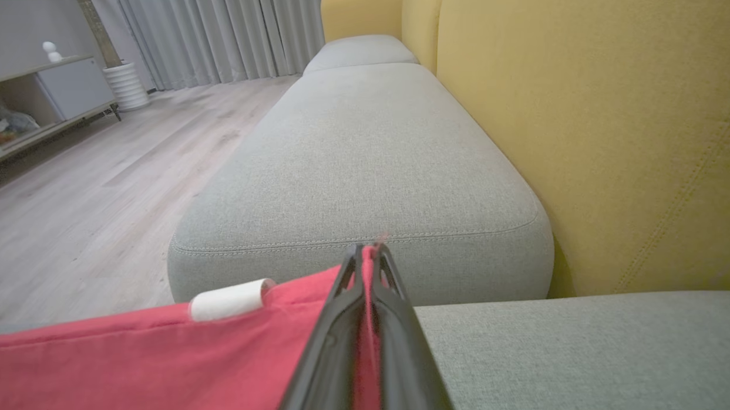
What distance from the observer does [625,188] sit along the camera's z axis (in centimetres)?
31.8

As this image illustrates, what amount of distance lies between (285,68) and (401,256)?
10.698 feet

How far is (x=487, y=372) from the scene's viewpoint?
181 mm

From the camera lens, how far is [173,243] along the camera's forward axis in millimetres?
400

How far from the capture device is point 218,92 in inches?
110.26

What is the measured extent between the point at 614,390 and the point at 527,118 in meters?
0.450

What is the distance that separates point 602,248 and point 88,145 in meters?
2.677

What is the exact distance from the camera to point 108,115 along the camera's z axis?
8.293ft

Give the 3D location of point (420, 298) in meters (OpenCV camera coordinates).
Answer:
(0.071, 0.121, 0.366)

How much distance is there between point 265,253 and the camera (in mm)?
370

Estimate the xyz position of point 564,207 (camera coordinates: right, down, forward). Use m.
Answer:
(0.284, 0.003, 0.409)

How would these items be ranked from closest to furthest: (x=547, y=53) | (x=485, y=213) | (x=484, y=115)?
(x=485, y=213) → (x=547, y=53) → (x=484, y=115)

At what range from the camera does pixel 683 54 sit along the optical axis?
0.250m

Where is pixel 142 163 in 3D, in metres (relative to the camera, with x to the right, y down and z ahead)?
(-1.180, -0.218, 1.535)

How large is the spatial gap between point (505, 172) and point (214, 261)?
1.431 ft

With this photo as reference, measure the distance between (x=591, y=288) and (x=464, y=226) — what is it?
0.205 metres

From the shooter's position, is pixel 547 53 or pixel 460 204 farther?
pixel 547 53

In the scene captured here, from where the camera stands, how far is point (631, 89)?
12.01 inches

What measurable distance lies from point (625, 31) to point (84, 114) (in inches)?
112.98

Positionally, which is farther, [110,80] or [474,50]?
[110,80]

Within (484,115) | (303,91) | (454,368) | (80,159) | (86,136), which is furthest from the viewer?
(86,136)

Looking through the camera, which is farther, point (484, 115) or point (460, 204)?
point (484, 115)

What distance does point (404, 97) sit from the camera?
2.494 ft
